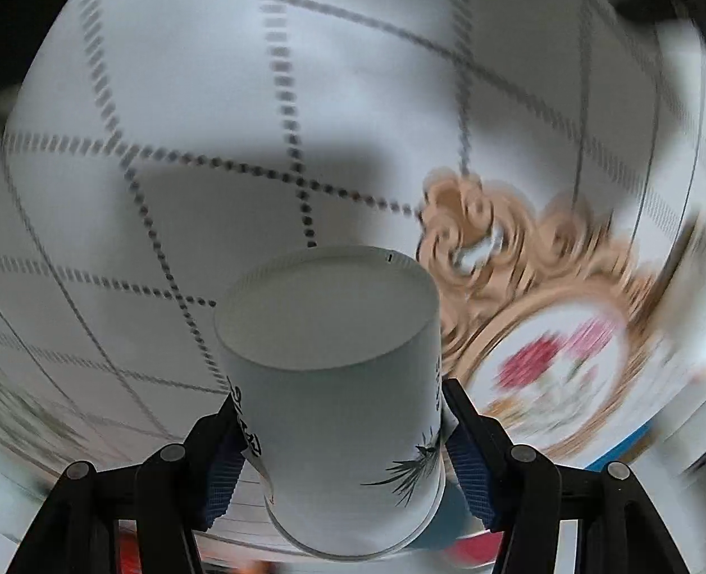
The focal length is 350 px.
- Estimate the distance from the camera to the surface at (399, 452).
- ~0.08 m
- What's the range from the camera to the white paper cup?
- ~0.06 m
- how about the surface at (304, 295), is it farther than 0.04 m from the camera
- Yep
